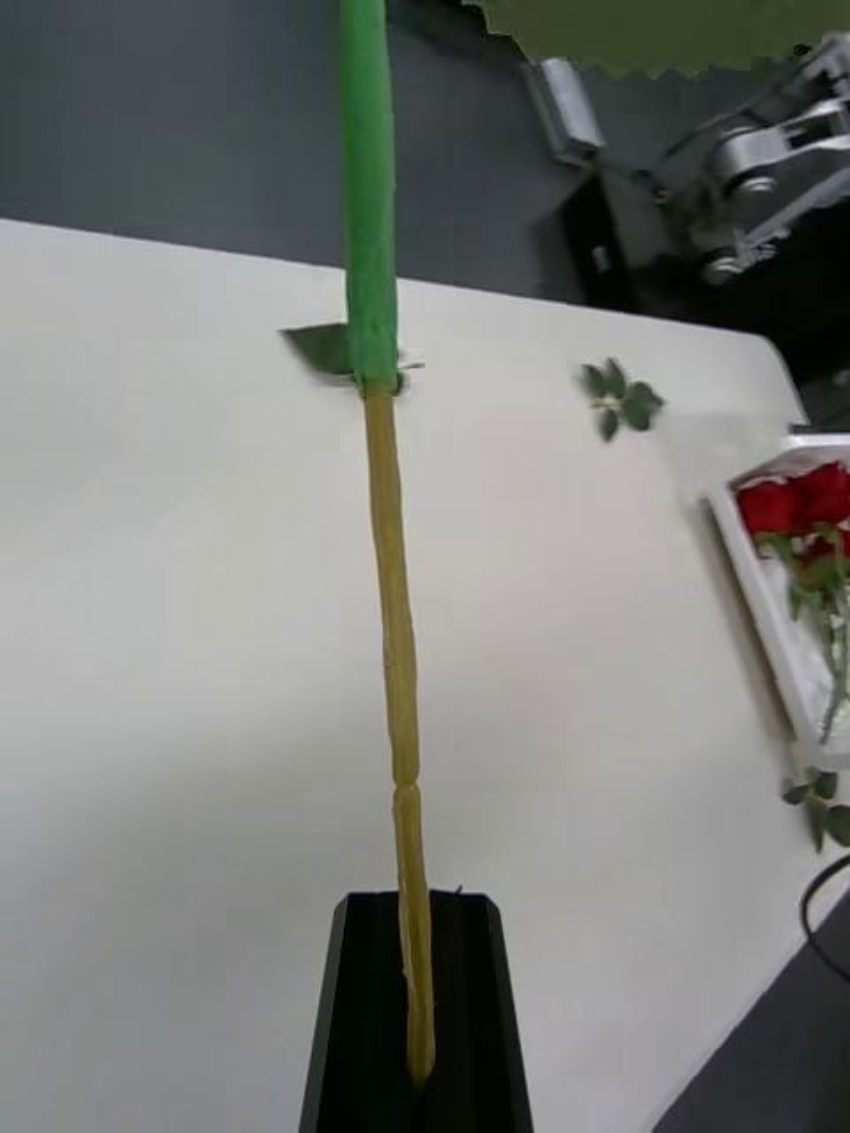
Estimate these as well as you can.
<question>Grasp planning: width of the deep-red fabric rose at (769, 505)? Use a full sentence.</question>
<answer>In reality, the deep-red fabric rose at (769, 505) is 2.4 inches wide.</answer>
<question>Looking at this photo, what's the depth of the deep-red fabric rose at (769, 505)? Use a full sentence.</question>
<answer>Judging by eye, the deep-red fabric rose at (769, 505) is 31.2 inches from the camera.</answer>
